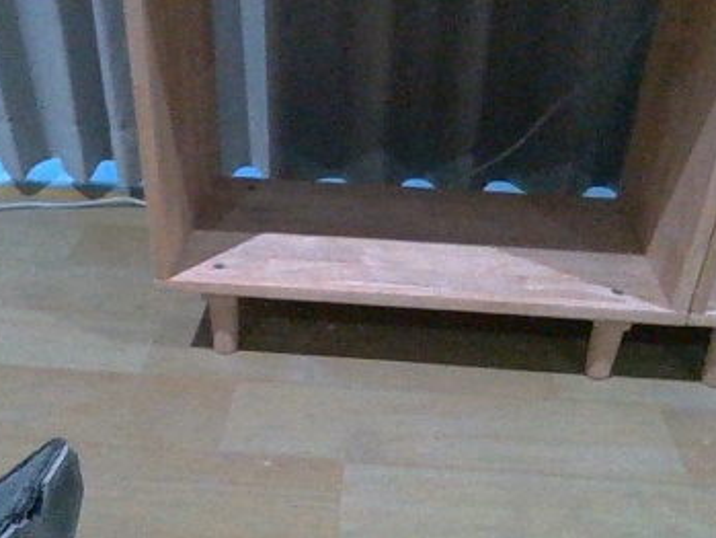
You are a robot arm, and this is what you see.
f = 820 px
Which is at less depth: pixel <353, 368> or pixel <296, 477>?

Pixel <296, 477>.

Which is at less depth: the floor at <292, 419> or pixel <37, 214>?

The floor at <292, 419>.

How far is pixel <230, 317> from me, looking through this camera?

96.8 cm.

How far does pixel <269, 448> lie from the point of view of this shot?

85.5 cm.

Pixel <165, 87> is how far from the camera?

88.7 cm.

